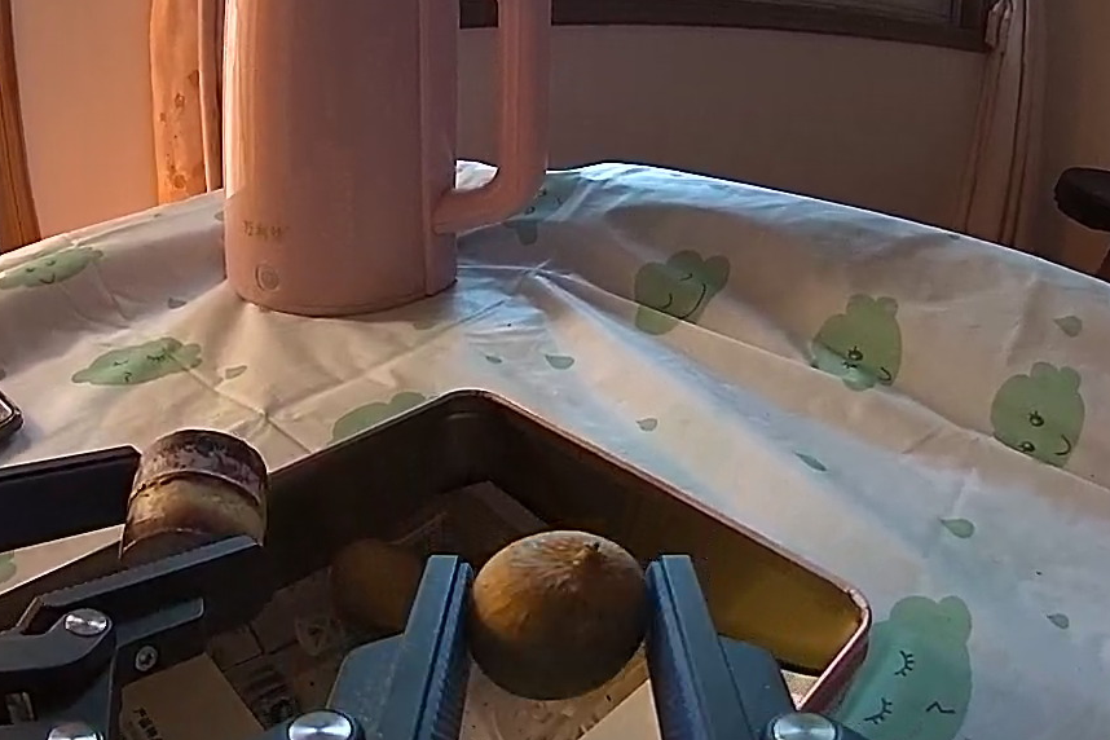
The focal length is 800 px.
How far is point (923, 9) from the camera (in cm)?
180.2
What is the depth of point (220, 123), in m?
0.901
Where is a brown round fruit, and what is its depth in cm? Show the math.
Location: (559, 604)
Edges: (467, 615), (644, 615)
Size in the image = 644 - 467 = 177 px
Actual size ~ 2.5 cm
Distance = focal length * actual size / size in the image = 800 * 2.5 / 177 = 11.3 cm
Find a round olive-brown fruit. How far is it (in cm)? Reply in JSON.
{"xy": [373, 576], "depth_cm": 21.3}
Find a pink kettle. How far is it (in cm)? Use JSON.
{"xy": [344, 202], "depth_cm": 38.9}
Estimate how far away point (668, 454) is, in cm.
30.5
